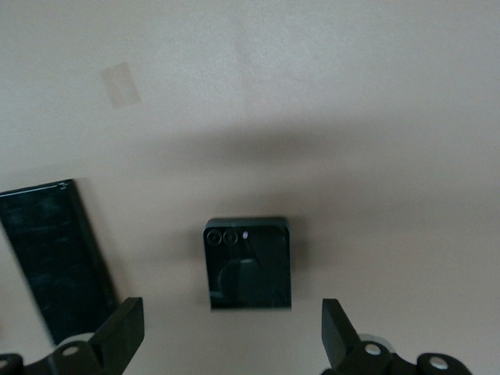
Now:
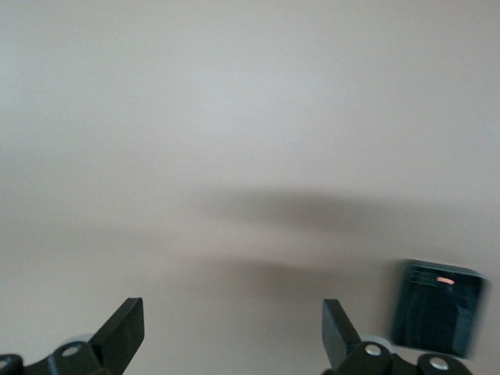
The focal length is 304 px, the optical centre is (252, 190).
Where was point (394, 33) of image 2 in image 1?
out of view
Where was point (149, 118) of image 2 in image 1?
[450, 97]
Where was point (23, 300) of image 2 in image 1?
[301, 347]
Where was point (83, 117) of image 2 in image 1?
[357, 121]
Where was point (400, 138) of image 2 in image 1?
out of view
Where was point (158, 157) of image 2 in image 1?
[465, 143]
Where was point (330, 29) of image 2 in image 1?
out of view
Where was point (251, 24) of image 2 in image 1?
out of view
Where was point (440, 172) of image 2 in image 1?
out of view
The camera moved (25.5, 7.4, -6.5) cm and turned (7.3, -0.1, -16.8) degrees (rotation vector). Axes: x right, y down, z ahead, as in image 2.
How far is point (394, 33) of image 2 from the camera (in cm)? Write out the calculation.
Match in image 1: out of view, so can't triangulate
Estimated depth ≈ 25.5 cm
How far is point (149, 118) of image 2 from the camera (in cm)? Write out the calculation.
Match in image 1: (450, 97)
Lens distortion: small
With the camera's turn undone = (450, 97) rotated by (-7.3, 0.1, 16.8) degrees = (460, 197)
Disparity in x = 460 − 149 = 311 px
Pixels from centre = 460 − 252 = 208 px
Depth = (focal length × move right − pixels from centre × move ahead) / disparity = (304 × 25.5 − 208 × (-6.5)) / 311 = (7752 − (-1352)) / 311 = 9104 / 311 = 29.3 cm
